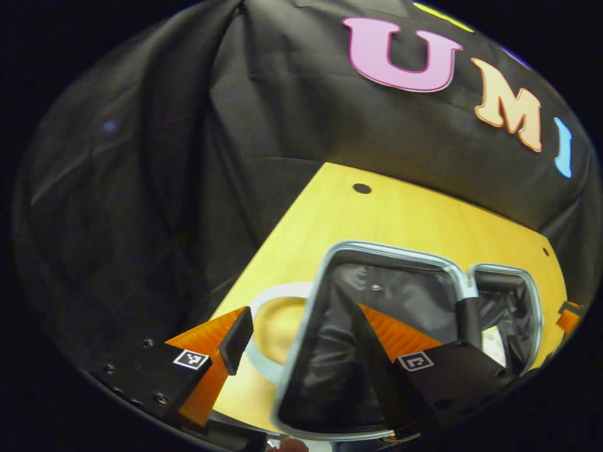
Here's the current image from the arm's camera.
Work out whether the point at (294, 218) or the point at (284, 269) is the more distant one.

The point at (294, 218).

Kindly provide the distance between the point at (334, 84) and the point at (368, 152). Give it in centimetres.

About 24.9 centimeters.

Please determine how far apart the point at (284, 269) and the point at (212, 243) are. Give it in centimetres.

About 46.6 centimeters.

Estimate how far from the lens the point at (304, 131) is. Give it in centimetres.

About 54.0 centimeters.

Which sits in front relative to the camera, the point at (334, 84) or the point at (368, 152)?

The point at (334, 84).

What is the distance between the point at (233, 184) and the point at (294, 218), measured point to point in centimetres?

About 36.2 centimeters.

